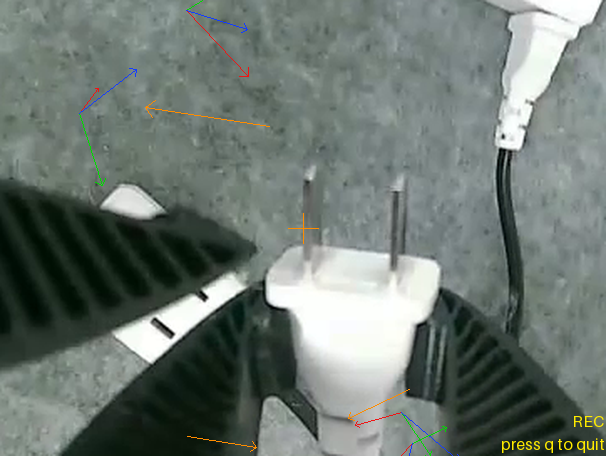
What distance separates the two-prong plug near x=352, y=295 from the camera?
4.8in
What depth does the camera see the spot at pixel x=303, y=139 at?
8.4in
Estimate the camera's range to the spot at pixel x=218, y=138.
8.3in
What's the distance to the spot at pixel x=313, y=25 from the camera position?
8.3in
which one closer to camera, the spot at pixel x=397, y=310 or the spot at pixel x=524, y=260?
the spot at pixel x=397, y=310
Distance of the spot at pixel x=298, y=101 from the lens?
8.4in
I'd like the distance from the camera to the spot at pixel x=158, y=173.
8.2in
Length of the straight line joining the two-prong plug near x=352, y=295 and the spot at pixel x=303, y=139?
3.9in
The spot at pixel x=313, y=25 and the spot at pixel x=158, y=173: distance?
2.3in
